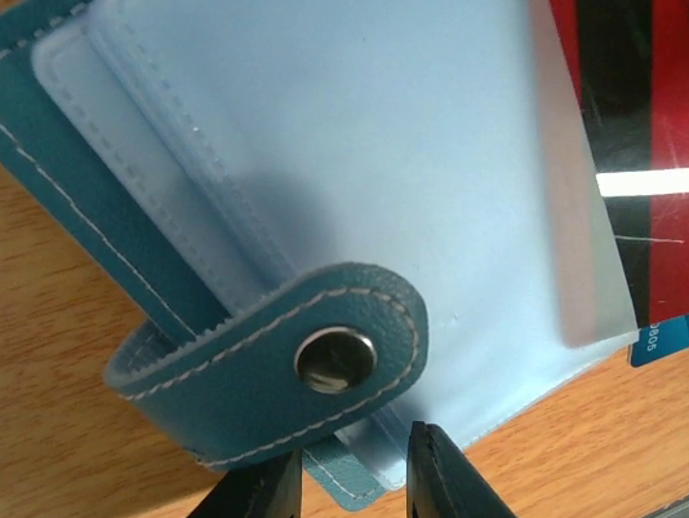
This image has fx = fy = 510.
sensor-to-pixel x=370, y=7 distance: 6 cm
depth to the snap strap located at x=329, y=361: 6 cm
pixel x=635, y=384 depth estimate: 13 cm
spatial distance pixel x=549, y=202 to the snap strap located at x=329, y=361: 4 cm
direct distance pixel x=370, y=7–pixel x=232, y=271: 4 cm
